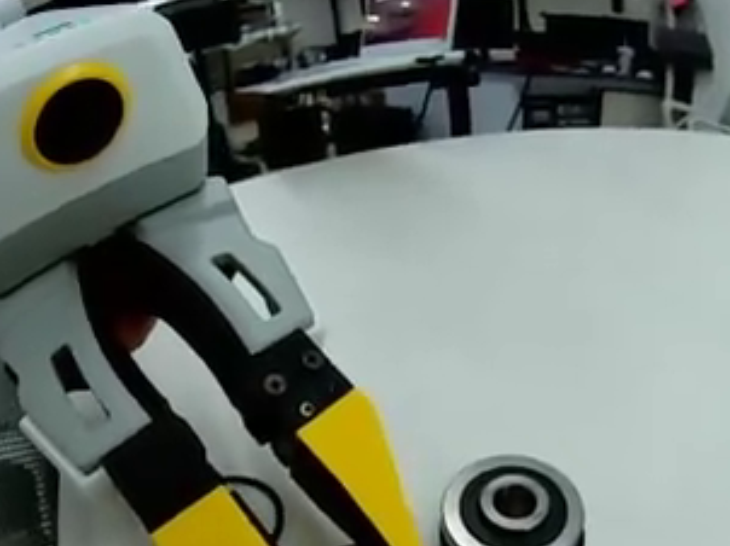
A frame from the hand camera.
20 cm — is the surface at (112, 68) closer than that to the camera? Yes.
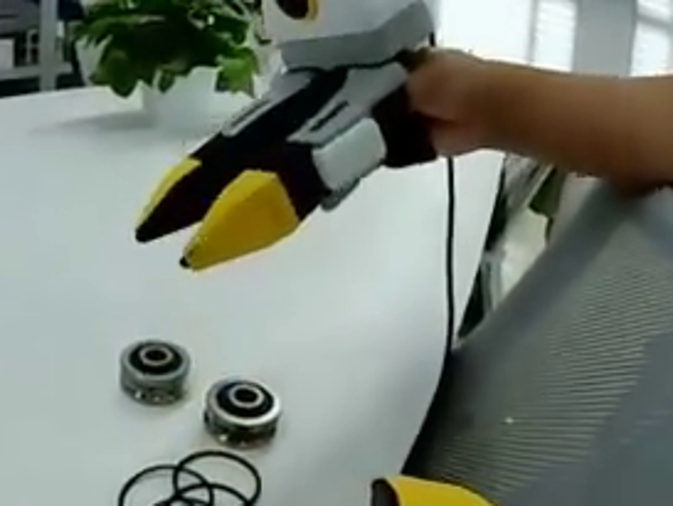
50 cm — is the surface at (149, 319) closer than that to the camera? Yes.
